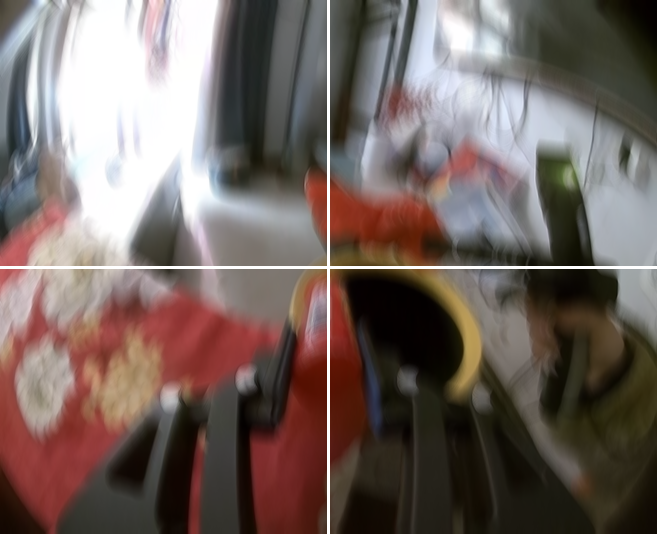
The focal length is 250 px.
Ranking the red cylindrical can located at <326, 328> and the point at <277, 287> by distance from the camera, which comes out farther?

The point at <277, 287>

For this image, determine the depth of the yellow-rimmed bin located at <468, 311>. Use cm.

35 cm

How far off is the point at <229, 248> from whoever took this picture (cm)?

122 cm

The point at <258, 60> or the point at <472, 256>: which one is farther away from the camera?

The point at <258, 60>

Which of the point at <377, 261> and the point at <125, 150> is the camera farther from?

The point at <125, 150>

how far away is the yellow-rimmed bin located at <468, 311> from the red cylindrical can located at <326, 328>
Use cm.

33 cm

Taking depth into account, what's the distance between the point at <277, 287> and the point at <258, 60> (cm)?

167 cm

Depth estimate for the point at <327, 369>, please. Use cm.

9 cm

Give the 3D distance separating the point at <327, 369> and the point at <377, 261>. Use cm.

34 cm

